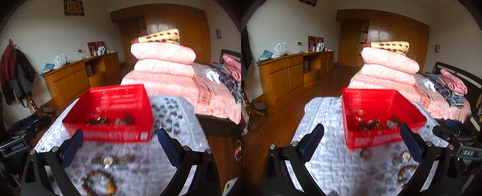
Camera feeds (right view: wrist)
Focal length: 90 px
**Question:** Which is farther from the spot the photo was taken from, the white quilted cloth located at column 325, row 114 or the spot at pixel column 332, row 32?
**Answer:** the spot at pixel column 332, row 32

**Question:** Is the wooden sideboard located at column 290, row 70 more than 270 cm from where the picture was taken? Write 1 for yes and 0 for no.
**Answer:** 0

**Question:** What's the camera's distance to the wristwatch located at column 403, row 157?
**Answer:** about 18.8 cm

